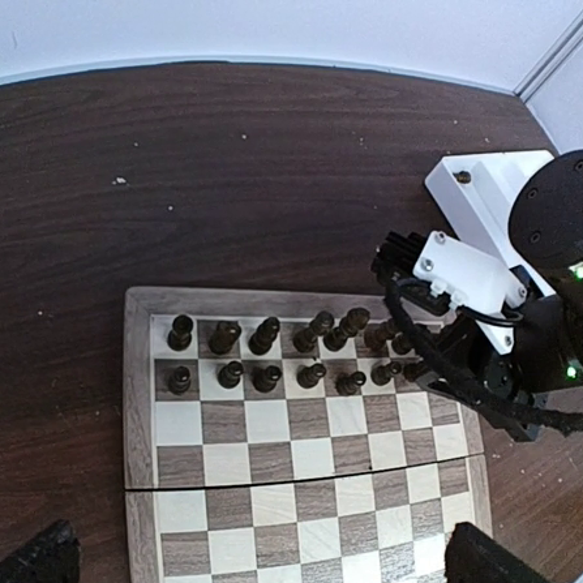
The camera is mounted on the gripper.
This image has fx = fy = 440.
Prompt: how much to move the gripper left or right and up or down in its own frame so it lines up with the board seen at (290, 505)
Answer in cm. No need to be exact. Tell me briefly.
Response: Move 2 centimeters to the right and 14 centimeters down.

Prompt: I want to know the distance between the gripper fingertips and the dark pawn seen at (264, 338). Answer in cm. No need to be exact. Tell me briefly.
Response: Estimated at 21 centimeters.

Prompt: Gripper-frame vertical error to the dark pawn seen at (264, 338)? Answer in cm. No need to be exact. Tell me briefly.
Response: The gripper should go 4 centimeters down.

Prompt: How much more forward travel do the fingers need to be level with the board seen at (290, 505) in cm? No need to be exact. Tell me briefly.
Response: I'd say 14 centimeters.

